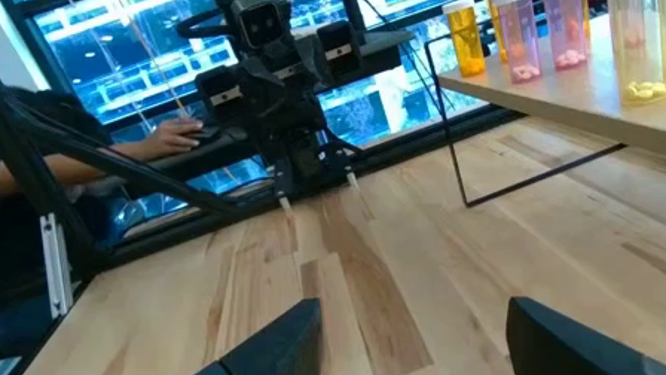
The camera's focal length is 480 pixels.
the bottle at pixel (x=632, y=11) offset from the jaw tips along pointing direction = 15.1 centimetres
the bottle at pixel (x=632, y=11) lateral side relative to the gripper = right
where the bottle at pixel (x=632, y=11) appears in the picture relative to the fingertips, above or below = above
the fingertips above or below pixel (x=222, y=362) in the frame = above
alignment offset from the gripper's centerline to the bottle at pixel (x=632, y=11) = right by 10.9 centimetres, up by 7.5 centimetres
